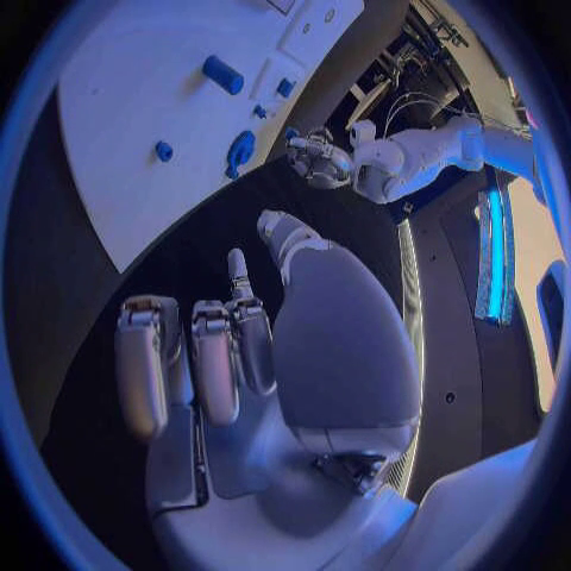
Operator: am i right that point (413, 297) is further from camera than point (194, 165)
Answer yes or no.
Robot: yes
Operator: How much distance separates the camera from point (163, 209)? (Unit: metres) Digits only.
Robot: 0.179
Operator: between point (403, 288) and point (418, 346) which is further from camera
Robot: point (403, 288)
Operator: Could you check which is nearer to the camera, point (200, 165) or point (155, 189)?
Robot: point (155, 189)
